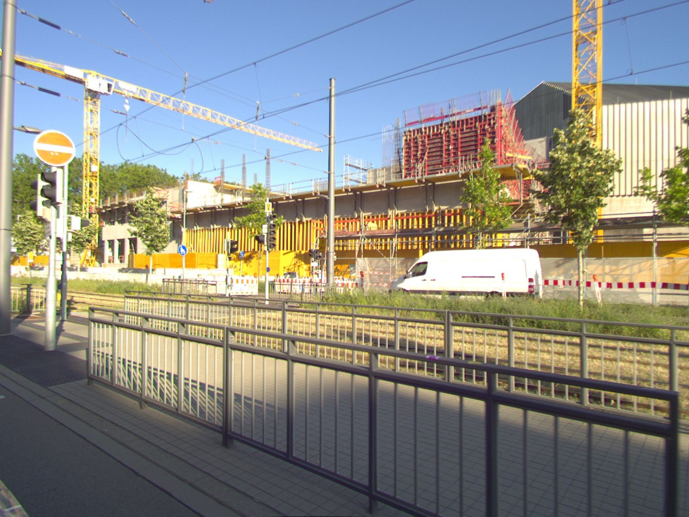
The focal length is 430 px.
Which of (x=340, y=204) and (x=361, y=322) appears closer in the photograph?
(x=361, y=322)

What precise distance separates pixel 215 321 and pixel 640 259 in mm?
20555

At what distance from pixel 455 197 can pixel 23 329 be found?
2613 cm

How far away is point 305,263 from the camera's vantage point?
34198mm

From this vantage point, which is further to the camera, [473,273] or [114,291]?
[114,291]

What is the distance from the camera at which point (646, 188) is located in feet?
61.7

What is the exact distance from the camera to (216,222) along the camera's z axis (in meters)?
45.2

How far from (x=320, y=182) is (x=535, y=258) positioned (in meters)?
22.3

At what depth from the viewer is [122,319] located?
36.8 feet

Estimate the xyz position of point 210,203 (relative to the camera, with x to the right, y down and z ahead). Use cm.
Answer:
(-1363, -545, 4293)

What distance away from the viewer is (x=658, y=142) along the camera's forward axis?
42476 millimetres

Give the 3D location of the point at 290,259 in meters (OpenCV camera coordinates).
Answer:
(-4.34, 0.09, 34.28)

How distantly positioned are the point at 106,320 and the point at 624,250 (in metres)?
23.0

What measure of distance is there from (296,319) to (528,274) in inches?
417

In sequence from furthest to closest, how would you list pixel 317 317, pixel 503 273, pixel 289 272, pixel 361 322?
pixel 289 272 > pixel 503 273 > pixel 317 317 > pixel 361 322

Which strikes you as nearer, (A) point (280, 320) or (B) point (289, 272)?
(A) point (280, 320)

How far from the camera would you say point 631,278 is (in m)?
19.7

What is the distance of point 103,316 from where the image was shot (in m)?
11.9

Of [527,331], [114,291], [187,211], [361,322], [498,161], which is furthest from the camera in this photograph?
[187,211]

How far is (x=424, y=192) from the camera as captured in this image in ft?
102

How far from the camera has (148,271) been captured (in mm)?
31921

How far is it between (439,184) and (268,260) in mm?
14514

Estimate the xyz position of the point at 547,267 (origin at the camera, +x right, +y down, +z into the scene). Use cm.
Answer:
(811, 34, 1775)
